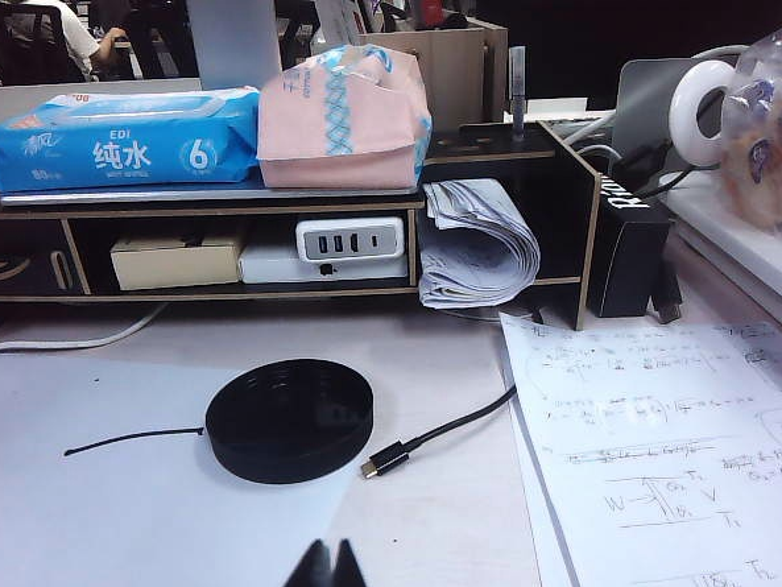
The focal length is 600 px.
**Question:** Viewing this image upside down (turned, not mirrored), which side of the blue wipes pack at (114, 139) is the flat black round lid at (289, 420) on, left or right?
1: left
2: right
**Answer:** 1

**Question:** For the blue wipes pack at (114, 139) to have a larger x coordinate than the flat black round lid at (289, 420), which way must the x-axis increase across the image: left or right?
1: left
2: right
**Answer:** 1

